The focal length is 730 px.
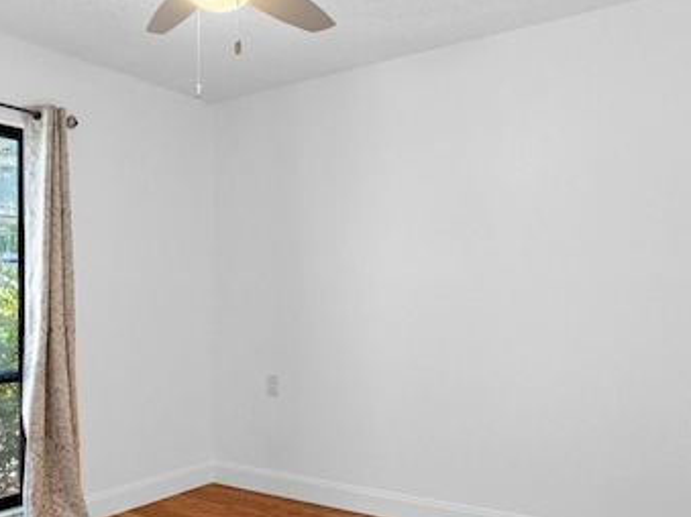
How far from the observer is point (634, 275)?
3.26 meters

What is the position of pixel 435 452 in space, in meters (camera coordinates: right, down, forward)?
(0.46, 1.02, 3.75)

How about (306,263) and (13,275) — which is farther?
(306,263)

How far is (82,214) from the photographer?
3876 mm

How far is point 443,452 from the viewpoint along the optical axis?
3728mm

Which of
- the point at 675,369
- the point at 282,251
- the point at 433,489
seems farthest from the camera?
the point at 282,251

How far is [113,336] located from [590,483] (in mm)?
2589

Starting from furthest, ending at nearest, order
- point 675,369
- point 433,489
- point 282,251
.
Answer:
point 282,251, point 433,489, point 675,369

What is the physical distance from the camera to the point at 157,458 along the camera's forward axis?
4.24 m

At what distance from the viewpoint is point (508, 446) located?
3532 mm

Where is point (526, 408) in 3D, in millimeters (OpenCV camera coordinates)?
(868, 723, 3491)

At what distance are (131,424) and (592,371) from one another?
2.51 m

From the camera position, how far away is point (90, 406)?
3866 millimetres

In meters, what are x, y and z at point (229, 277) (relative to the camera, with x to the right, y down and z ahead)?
(-0.75, 0.13, 4.67)

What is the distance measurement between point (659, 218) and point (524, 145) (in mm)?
713

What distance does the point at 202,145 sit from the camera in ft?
15.4

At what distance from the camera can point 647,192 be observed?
128 inches

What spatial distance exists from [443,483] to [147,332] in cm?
189

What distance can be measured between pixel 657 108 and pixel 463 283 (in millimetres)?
1174

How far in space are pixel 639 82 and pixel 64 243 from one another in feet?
9.21

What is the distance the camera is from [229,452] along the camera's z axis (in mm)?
4572

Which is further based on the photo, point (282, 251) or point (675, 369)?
point (282, 251)

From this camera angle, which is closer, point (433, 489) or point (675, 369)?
point (675, 369)
